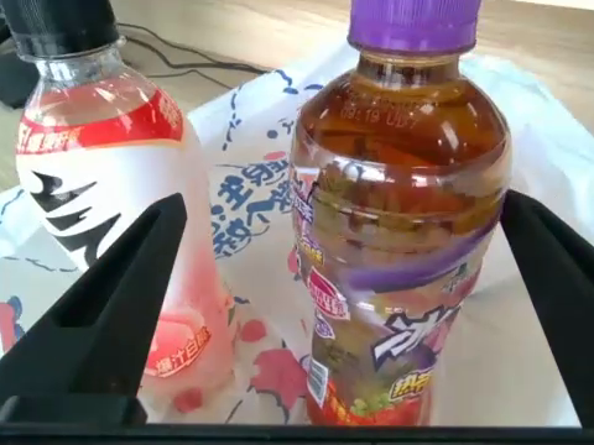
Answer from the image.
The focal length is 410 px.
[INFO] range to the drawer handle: not found
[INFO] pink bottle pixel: x=105, y=199
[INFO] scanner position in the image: no scanner in view
